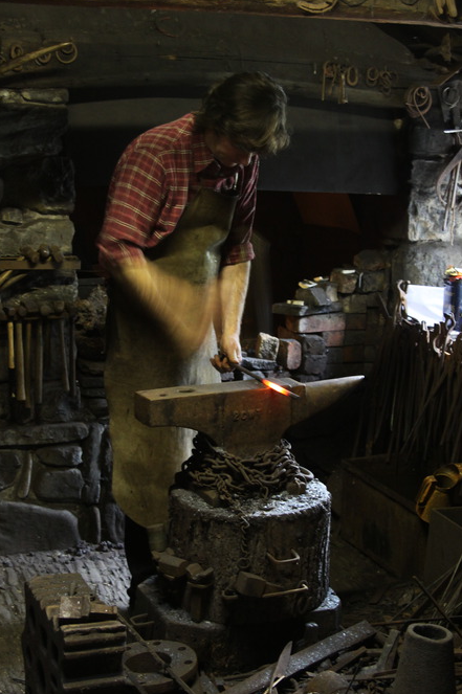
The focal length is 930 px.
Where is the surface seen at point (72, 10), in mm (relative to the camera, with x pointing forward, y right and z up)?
(4384, -745, 1583)

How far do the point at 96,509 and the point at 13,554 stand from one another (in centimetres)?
46

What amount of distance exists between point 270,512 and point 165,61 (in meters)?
2.53

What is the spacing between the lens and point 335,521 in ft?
16.5

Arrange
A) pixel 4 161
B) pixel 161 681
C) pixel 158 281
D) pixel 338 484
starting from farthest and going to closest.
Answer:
pixel 338 484, pixel 4 161, pixel 158 281, pixel 161 681

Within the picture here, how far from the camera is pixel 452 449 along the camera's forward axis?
4.45 metres

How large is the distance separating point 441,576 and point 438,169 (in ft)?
8.08

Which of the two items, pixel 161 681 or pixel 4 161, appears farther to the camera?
pixel 4 161

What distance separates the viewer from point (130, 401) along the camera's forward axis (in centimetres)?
367

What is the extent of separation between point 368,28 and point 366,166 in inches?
30.0

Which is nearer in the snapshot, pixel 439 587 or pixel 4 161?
pixel 439 587

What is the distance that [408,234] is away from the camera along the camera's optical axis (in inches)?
206

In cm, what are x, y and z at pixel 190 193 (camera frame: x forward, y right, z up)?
(330, -14, 55)

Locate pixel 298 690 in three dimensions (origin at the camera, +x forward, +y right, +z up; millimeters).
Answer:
(2842, 205, -1051)

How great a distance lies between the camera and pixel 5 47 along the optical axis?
13.8 feet

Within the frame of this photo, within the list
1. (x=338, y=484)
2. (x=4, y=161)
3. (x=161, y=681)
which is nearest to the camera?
(x=161, y=681)

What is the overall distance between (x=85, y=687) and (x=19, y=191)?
2601 millimetres

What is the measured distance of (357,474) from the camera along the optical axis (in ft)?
15.3

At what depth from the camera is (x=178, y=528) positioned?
9.90 feet

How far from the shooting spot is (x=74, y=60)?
4.31m

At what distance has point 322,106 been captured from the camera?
4.95 metres

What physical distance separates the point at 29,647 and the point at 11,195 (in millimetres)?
2291

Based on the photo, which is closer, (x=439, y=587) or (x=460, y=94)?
(x=439, y=587)
